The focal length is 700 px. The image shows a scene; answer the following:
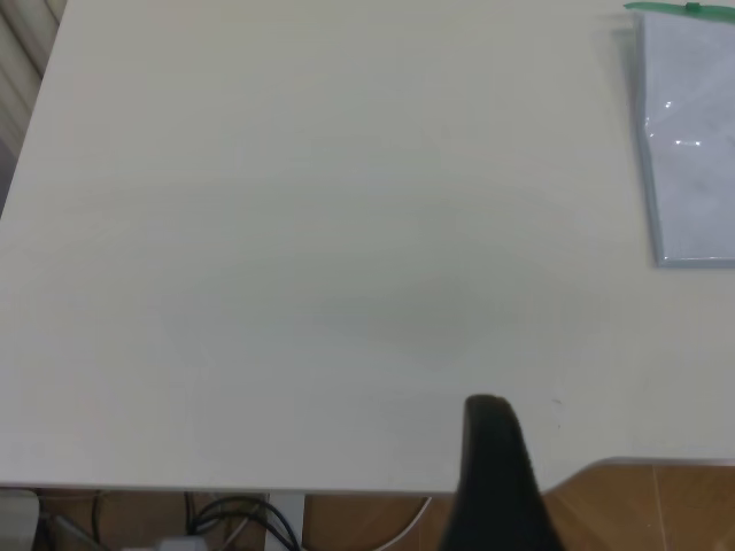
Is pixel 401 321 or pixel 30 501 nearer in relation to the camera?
pixel 401 321

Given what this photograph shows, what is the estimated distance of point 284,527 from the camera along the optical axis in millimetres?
1239

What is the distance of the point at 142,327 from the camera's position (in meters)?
0.51

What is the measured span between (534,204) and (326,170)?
164 millimetres

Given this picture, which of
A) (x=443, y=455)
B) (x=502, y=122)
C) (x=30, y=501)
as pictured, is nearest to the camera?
(x=443, y=455)

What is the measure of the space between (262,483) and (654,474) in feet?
3.42

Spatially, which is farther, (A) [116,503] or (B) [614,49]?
(A) [116,503]

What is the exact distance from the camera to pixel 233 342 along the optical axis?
19.57 inches

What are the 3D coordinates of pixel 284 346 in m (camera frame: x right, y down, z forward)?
(-0.064, 0.044, 0.494)

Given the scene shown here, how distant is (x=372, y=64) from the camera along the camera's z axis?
604 millimetres

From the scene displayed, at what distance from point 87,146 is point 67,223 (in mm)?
73

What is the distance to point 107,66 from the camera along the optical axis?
0.61 m

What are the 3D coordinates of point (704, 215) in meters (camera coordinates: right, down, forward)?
(0.243, -0.051, 0.526)

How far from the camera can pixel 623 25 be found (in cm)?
61.1

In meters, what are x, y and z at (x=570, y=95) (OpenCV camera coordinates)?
(0.160, -0.155, 0.581)

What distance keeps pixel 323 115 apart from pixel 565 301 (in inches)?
9.77

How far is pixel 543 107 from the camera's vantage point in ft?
1.89

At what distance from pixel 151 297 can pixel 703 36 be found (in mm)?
489

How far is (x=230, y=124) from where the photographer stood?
583 mm

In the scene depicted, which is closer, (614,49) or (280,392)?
(280,392)

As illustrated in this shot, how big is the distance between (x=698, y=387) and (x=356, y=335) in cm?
23.1

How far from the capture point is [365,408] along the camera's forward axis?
472 millimetres

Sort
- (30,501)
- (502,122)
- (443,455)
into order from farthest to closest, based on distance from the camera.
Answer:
(30,501)
(502,122)
(443,455)
